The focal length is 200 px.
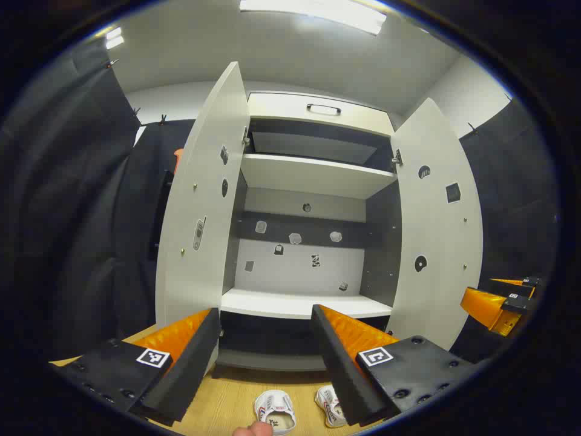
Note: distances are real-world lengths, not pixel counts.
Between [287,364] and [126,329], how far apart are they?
1.003m

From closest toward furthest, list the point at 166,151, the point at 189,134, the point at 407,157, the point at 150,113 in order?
1. the point at 189,134
2. the point at 407,157
3. the point at 166,151
4. the point at 150,113

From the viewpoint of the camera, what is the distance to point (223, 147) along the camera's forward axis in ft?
1.134

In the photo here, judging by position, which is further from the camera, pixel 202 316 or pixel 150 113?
pixel 150 113

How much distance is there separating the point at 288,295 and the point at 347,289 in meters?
0.267

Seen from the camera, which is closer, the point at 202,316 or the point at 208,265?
the point at 202,316

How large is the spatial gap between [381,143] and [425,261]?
49.9 centimetres

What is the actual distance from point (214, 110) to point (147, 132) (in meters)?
1.171

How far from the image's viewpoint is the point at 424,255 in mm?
373

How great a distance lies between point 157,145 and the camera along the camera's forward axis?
950 mm

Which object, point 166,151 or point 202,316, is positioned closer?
point 202,316

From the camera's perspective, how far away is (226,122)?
13.28 inches

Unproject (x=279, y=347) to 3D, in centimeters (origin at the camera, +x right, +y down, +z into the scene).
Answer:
(-1.8, 51.1, 53.3)

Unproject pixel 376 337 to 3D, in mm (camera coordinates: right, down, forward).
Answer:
(54, 78, 86)

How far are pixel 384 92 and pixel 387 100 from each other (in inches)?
4.69

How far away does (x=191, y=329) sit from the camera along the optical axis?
0.095 meters

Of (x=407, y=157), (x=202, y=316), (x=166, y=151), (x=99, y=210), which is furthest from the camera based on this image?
(x=166, y=151)

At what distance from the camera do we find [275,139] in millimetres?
702

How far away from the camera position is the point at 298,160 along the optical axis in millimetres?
535

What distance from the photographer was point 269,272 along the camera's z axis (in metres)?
0.722

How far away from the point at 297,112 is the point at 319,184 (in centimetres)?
30.1

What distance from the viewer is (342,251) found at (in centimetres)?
76.8

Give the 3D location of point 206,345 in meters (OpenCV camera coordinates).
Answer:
(-0.052, 0.097, 0.093)
